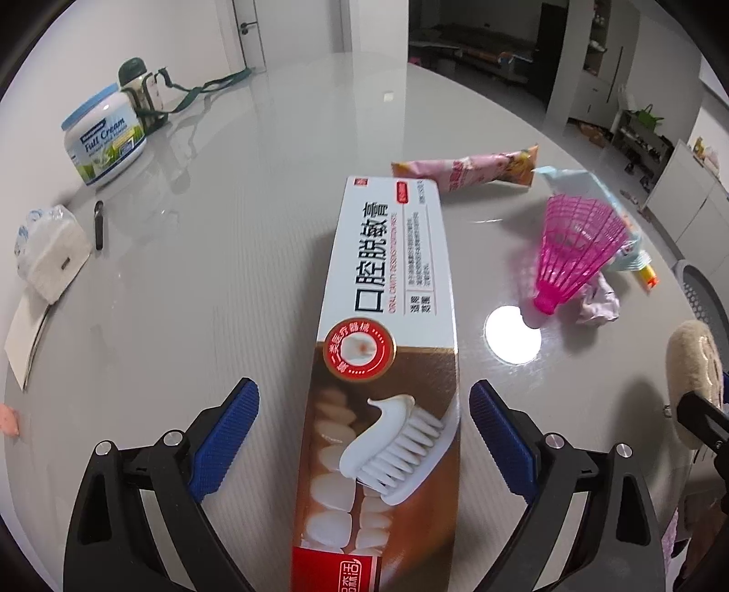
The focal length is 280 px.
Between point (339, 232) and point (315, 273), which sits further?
point (315, 273)

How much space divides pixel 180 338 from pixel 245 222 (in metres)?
0.10

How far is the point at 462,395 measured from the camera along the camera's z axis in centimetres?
12.3

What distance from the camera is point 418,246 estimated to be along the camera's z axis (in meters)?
0.12

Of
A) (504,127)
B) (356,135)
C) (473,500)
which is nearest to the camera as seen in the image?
(473,500)

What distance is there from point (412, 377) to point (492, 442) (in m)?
0.04

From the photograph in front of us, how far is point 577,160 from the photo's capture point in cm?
169.0

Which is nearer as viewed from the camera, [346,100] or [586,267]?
[586,267]

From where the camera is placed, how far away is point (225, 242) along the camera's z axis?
18.0 cm

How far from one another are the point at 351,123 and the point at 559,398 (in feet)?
1.06

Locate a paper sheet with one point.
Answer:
[23,342]

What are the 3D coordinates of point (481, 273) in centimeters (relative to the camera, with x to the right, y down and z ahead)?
(7.1, -1.9, 15.9)

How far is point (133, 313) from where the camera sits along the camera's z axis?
153mm

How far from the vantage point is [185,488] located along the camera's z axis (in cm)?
4.6

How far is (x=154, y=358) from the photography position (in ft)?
0.45

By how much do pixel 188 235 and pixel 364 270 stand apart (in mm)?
164

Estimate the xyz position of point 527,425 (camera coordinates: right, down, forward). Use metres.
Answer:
(0.053, 0.039, 0.073)

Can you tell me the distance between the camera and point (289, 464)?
0.11m

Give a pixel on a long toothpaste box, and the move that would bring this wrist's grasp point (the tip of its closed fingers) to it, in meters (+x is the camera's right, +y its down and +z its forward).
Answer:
(387,346), offset (0.008, -0.020, -0.033)
